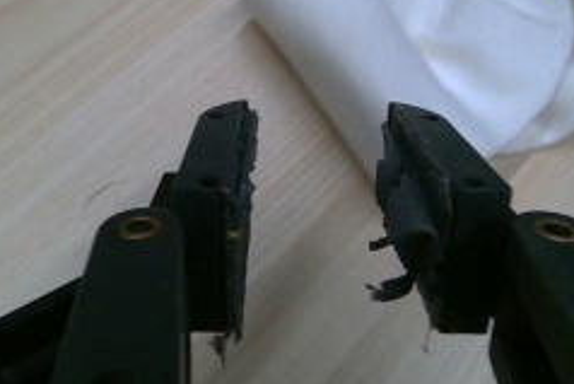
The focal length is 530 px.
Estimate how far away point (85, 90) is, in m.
0.154
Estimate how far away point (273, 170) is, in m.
0.146
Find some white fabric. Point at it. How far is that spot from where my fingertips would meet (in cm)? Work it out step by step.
Where the fingertips would meet: pixel (319, 155), depth ~ 11.4 cm
White fabric: pixel (416, 15), depth ~ 16.6 cm
Ahead = object depth - fingertip depth = 16.6 - 11.4 = 5.2 cm
Right of the fingertips ~ 3.5 cm
Down from the fingertips ~ -4.1 cm
Distance = sqrt(ahead**2 + right**2 + down**2) = sqrt(5.2**2 + 3.5**2 + (-4.1)**2) = 7.5 cm
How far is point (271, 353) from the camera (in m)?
0.123
